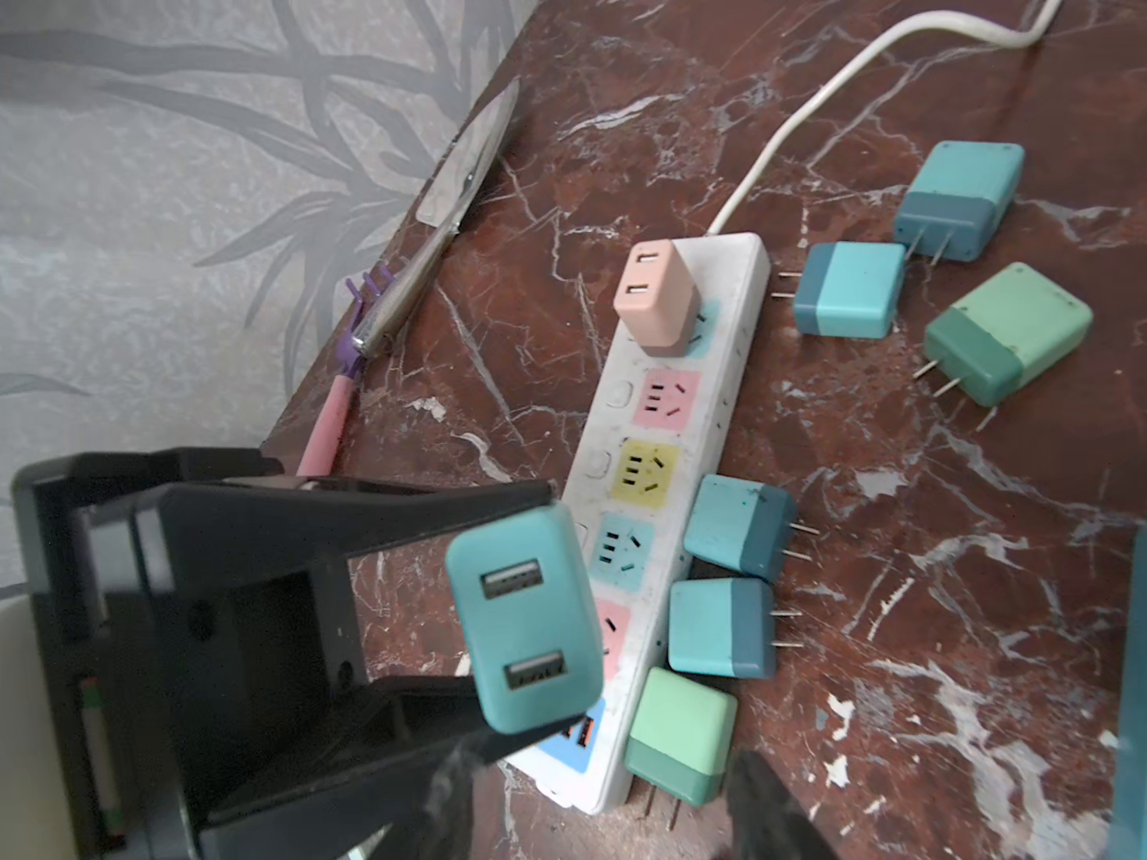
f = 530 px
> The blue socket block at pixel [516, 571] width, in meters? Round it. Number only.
0.03
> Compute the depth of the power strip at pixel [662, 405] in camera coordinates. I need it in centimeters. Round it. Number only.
30
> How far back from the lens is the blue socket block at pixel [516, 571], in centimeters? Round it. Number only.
11
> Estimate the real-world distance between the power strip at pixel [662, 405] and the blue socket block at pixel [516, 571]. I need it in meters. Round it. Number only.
0.21
